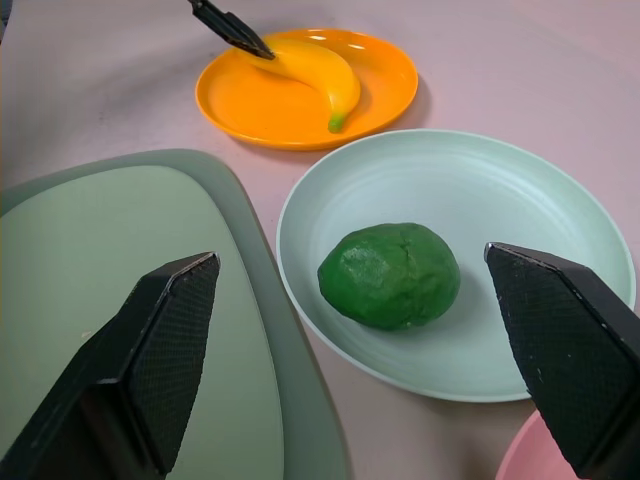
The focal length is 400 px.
please estimate depth for pixel [535, 279] Answer: 8cm
Which is at less depth: pixel [229, 87] or pixel [334, 148]? Answer: Pixel [334, 148]
Measure the straight-line distance from pixel [535, 279] to pixel [98, 116]. Answer: 40cm
